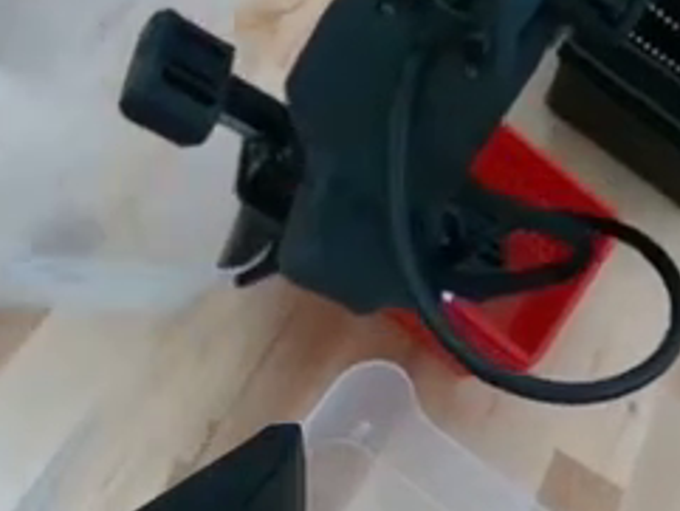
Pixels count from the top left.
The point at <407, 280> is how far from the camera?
29.9 centimetres
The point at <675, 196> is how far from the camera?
59.8 centimetres
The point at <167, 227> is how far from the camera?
49.5 centimetres
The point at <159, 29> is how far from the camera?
32.7 centimetres
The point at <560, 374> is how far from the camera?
52.1 centimetres
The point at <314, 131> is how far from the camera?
30.1 centimetres
